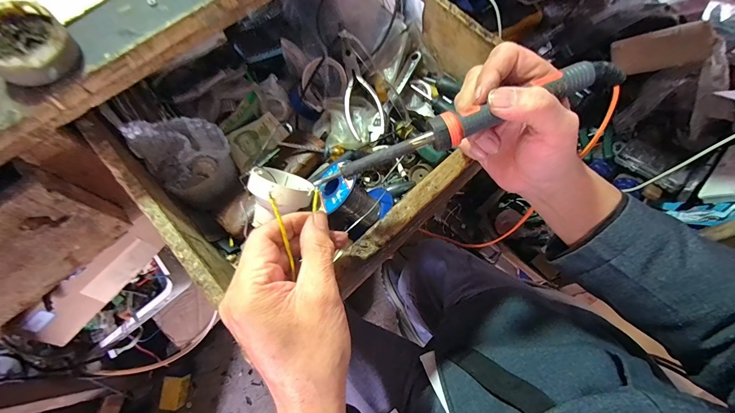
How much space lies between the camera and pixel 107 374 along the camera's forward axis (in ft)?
2.302

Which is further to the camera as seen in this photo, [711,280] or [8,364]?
[8,364]

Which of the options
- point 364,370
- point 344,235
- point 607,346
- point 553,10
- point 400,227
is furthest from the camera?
point 553,10

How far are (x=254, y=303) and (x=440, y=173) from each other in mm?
196

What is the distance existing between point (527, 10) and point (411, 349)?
0.682 metres

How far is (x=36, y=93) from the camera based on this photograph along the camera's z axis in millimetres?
237

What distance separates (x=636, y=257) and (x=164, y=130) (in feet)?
1.480

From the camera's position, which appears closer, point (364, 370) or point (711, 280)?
point (711, 280)

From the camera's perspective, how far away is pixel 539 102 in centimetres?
21.5

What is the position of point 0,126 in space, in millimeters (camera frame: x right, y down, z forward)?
(-255, -56, 229)

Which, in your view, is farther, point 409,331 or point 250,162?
point 409,331

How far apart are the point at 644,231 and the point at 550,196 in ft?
0.260

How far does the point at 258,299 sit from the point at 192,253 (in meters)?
0.132

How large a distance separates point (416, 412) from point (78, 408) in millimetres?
865

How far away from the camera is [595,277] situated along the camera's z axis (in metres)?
0.304

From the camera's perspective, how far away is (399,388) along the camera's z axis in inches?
16.81

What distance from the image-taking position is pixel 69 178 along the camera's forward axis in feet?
1.136

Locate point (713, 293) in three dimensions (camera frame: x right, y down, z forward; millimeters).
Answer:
(277, 70, 264)

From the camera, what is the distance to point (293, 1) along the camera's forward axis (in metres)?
0.433

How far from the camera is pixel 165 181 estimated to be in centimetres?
36.2

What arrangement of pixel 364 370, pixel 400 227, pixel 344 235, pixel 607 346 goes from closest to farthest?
pixel 344 235 → pixel 400 227 → pixel 607 346 → pixel 364 370

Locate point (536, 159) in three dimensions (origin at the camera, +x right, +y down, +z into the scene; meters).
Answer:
(0.130, -0.036, 0.252)

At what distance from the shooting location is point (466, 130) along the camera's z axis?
0.241m
